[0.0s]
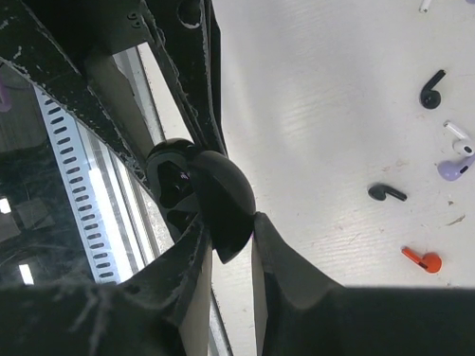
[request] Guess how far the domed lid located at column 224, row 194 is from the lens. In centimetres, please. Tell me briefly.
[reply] 12.9 cm or so.
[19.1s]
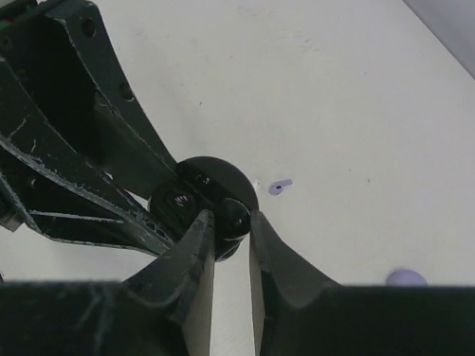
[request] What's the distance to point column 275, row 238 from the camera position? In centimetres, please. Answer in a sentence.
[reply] I'd say 11.2 cm.
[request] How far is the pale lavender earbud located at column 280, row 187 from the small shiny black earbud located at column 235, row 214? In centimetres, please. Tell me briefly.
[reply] Just about 29.7 cm.
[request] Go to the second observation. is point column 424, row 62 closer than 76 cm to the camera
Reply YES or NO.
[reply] YES
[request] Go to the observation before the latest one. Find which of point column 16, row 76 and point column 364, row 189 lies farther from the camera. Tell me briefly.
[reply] Looks like point column 16, row 76.
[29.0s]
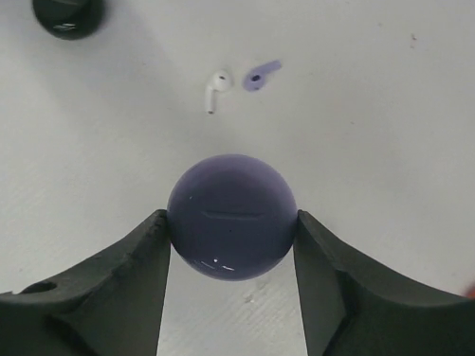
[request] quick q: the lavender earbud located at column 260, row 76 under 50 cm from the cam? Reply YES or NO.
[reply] YES
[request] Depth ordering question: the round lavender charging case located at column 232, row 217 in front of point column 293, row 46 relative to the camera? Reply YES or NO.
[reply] YES
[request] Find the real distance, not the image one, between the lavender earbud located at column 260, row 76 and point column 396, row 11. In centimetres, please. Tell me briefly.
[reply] About 12.2 cm apart.
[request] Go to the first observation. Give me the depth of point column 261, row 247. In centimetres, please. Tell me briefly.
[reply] Depth: 10.4 cm.
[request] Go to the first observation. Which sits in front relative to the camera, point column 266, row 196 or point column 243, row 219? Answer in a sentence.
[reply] Point column 243, row 219 is nearer the lens.
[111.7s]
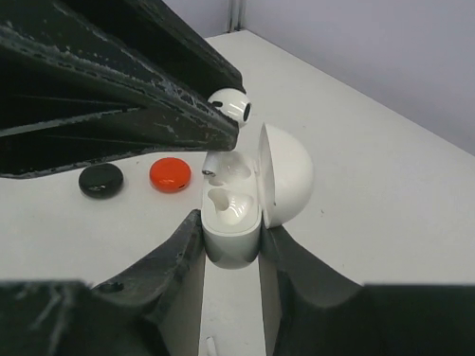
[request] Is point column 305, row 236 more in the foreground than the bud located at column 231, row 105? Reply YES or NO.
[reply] NO
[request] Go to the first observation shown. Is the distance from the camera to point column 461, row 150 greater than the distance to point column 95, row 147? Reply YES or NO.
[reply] NO
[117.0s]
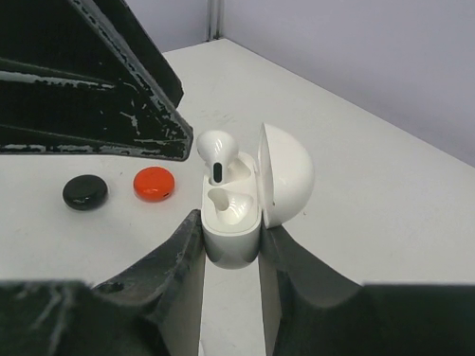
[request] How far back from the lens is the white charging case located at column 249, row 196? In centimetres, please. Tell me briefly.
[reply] About 12.6 cm.
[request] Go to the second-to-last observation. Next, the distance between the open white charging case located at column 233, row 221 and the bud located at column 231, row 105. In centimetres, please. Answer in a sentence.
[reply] It comes to 3.9 cm.
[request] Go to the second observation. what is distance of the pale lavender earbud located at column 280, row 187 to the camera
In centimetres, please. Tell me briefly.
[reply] 44.3 cm, roughly.
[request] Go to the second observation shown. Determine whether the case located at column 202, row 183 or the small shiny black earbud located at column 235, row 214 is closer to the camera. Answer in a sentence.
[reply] Pretty sure it's the small shiny black earbud.
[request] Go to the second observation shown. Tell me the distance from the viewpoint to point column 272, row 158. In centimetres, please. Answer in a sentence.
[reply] The depth is 45.8 cm.
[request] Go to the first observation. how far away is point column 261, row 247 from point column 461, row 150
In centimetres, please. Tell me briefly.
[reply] Just about 27.0 cm.
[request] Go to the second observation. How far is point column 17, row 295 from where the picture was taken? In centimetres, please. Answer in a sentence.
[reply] I'd estimate 3.3 cm.
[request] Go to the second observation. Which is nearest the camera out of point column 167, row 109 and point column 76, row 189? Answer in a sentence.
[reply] Point column 76, row 189 is nearer the lens.
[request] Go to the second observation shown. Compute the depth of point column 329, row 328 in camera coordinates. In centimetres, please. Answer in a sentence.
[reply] Its depth is about 3.9 cm.
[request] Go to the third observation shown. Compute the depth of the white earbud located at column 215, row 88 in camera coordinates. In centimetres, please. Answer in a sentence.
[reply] That's 26.3 cm.
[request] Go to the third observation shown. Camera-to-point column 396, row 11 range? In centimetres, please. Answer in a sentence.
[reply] That's 28.1 cm.
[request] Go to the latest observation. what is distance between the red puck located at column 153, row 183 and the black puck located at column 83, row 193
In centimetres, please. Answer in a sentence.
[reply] I get 7.8 cm.
